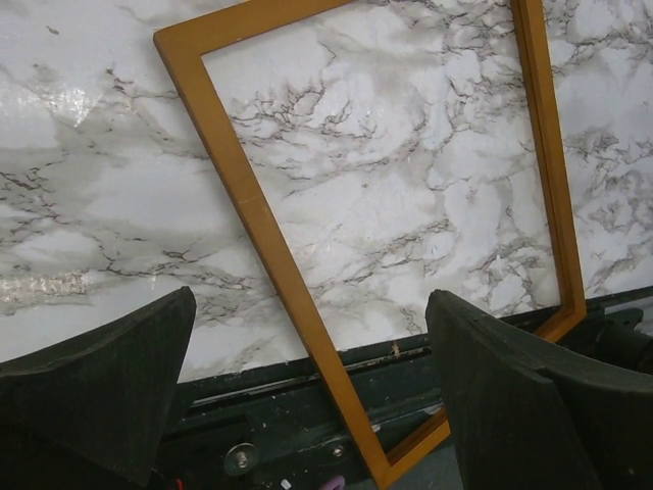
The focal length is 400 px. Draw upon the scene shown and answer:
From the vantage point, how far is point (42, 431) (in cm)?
6.9

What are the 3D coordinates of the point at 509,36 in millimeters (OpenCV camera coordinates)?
(175, -207, 382)

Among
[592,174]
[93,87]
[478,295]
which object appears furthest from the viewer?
[592,174]

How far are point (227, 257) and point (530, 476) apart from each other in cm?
25.6

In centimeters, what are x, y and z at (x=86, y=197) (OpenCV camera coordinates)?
(-15.5, -3.3, 25.3)

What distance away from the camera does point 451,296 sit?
0.428ft

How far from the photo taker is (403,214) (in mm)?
369

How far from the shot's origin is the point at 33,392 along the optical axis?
67 mm

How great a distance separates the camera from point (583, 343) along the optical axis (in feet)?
1.772

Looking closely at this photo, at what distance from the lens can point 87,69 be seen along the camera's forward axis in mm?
239

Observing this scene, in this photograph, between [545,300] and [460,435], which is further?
[545,300]

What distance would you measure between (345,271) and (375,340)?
0.082 metres

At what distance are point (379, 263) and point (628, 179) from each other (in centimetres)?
39.8

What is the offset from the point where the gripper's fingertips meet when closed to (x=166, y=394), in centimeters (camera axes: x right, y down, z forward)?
(-4.4, 2.6, -2.6)

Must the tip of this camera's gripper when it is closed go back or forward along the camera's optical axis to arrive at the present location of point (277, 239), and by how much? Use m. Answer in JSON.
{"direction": "forward", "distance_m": 0.145}

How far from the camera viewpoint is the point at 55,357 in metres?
0.083

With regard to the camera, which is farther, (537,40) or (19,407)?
(537,40)

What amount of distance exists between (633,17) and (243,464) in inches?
24.91

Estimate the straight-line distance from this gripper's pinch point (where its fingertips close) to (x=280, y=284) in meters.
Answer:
0.157

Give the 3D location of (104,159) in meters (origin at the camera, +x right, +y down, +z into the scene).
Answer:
(-0.144, -0.058, 0.253)

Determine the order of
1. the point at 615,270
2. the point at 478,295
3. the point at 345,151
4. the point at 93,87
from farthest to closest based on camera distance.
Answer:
1. the point at 615,270
2. the point at 478,295
3. the point at 345,151
4. the point at 93,87

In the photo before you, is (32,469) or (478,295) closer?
(32,469)

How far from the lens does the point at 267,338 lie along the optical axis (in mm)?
332

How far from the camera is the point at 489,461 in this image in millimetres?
94

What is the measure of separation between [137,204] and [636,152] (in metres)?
0.598

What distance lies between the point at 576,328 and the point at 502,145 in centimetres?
28.7

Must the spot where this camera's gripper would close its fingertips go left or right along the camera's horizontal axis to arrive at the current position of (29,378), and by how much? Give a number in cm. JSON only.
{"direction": "left", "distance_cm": 4.7}
